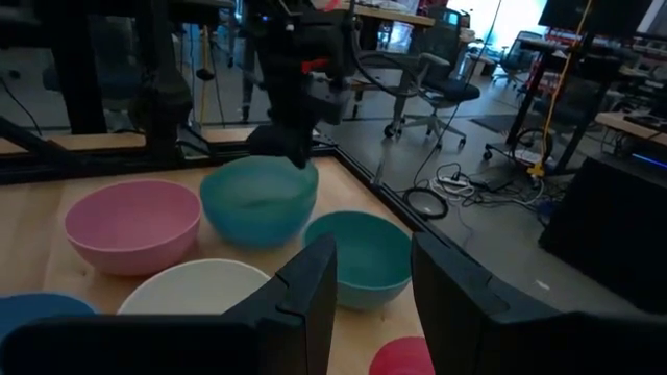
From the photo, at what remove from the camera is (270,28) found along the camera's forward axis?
40.4 cm

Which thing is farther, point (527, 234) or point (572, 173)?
point (572, 173)

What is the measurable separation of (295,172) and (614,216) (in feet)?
5.829

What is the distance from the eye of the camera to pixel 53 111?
2.770 meters

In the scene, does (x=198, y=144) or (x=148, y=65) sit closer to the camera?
(x=148, y=65)

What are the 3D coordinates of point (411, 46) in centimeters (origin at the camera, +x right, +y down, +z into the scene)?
(62.8, -118.1, 282.4)

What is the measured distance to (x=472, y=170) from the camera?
2.748 metres

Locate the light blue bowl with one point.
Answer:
[260, 203]

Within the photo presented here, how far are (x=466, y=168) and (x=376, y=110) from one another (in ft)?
4.117

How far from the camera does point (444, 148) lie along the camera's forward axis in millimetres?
3106

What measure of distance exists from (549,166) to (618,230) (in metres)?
0.987

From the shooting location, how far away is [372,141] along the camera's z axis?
10.034 feet

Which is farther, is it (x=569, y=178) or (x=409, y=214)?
(x=569, y=178)

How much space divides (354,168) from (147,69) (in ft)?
1.417

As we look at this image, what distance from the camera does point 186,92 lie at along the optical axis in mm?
593

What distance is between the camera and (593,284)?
1.739m

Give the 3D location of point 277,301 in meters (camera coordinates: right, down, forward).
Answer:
(-0.011, 0.021, 0.063)

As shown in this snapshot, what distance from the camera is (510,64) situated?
4250 mm
